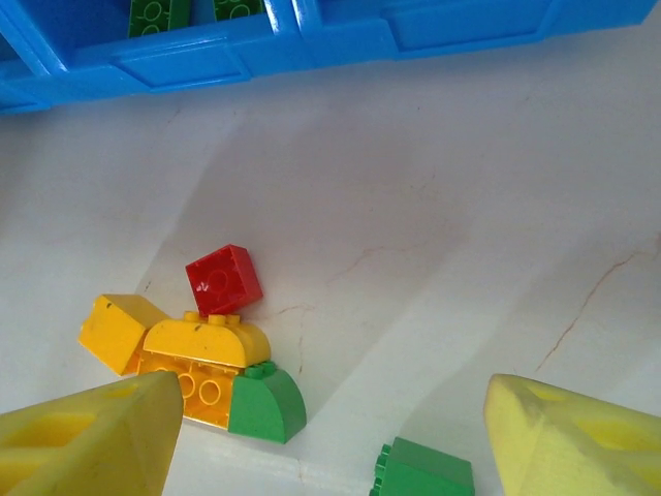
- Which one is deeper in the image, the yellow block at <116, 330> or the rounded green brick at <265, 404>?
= yellow block
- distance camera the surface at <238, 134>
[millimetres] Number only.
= 260
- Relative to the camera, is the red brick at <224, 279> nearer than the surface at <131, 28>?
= Yes.
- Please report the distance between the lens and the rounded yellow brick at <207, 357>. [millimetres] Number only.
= 212
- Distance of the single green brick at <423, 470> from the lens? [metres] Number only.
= 0.178
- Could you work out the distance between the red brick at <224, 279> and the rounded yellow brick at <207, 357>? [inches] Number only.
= 1.7
